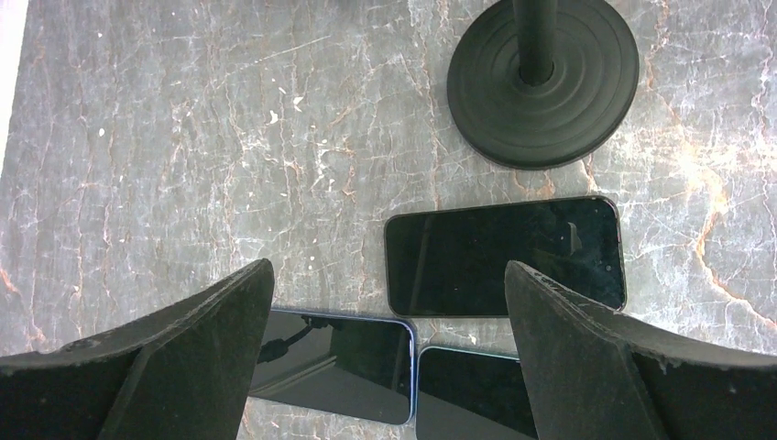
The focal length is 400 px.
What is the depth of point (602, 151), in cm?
24.0
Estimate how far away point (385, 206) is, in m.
0.29
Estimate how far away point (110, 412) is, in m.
0.06
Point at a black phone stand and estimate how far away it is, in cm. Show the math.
Pixel: (542, 77)
Endpoints: (447, 84), (636, 84)
Size in pixels = 636 − 447 = 189 px
Actual size ≈ 11.1 cm
Depth = focal length × actual size ÷ size in pixels = 400 × 11.1 ÷ 189 = 23.5 cm
